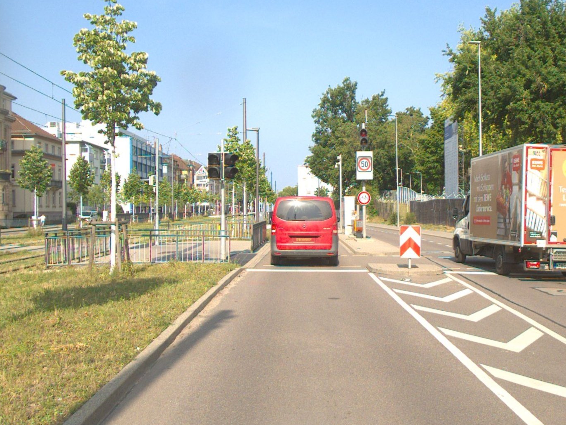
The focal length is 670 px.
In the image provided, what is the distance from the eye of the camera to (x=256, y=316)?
965 centimetres

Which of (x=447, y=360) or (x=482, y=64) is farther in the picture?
(x=482, y=64)

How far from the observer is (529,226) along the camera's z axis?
14.6m

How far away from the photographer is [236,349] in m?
7.30

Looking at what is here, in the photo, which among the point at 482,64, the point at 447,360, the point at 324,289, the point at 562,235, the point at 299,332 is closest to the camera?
the point at 447,360

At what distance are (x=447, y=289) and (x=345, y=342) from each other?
587cm

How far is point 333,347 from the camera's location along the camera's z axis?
24.7ft

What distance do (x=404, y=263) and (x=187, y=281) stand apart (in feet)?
23.2

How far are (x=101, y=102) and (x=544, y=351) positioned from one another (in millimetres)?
10508

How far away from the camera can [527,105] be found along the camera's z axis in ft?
147

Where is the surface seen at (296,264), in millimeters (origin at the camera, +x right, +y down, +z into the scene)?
(376, 1396, 18680)

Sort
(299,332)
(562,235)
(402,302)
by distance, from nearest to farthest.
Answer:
(299,332) → (402,302) → (562,235)

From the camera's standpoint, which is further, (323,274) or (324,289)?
(323,274)

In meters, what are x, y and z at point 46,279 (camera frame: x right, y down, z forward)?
(-5.29, 1.44, 15.26)

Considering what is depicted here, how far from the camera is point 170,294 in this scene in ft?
36.3

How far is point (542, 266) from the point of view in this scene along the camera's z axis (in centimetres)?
1477

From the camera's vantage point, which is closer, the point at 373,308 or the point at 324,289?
the point at 373,308

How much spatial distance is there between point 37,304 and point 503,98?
138 ft

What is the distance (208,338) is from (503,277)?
9.54m

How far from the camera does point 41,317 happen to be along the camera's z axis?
9037 mm

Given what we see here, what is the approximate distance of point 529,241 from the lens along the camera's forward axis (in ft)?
47.9

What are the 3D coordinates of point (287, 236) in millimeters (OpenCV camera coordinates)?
(117, 598, 17357)

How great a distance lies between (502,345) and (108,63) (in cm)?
1038
